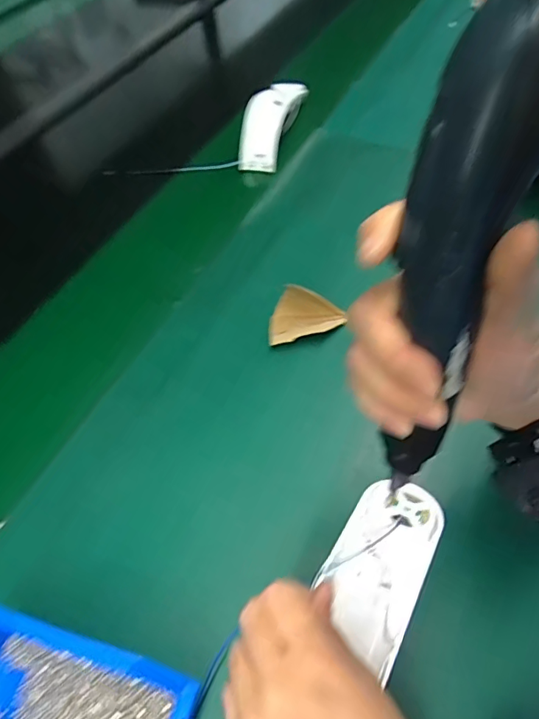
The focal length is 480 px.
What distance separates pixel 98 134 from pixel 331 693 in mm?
2188

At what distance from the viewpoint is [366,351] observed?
0.657 feet

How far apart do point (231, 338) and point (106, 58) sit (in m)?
1.42

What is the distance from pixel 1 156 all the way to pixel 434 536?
1888mm

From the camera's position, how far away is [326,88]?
1166mm

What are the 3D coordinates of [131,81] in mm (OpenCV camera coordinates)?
(-487, -985, 1694)

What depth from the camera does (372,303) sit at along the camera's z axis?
0.20 m

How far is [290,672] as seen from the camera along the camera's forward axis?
0.669ft

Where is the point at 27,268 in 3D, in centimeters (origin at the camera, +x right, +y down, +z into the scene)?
(-95.4, -36.0, 189.6)

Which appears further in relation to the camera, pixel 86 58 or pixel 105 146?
pixel 105 146

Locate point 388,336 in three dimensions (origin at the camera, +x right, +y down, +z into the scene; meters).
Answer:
(0.047, -0.009, 0.190)

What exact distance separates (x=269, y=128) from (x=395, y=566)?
0.50 meters

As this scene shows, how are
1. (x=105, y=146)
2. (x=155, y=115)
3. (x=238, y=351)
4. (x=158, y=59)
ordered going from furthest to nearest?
(x=105, y=146) → (x=155, y=115) → (x=158, y=59) → (x=238, y=351)

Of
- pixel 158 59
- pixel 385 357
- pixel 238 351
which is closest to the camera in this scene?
pixel 385 357

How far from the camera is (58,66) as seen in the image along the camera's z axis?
4.935 feet

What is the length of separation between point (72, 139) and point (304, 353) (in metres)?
2.06

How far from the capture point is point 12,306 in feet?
6.12

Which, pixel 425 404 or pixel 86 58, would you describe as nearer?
pixel 425 404

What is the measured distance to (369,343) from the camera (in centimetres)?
19.8

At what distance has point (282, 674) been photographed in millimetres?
205

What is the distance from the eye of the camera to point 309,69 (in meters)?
1.15

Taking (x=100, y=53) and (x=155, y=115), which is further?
(x=155, y=115)

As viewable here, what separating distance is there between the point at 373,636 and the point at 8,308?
195.8cm
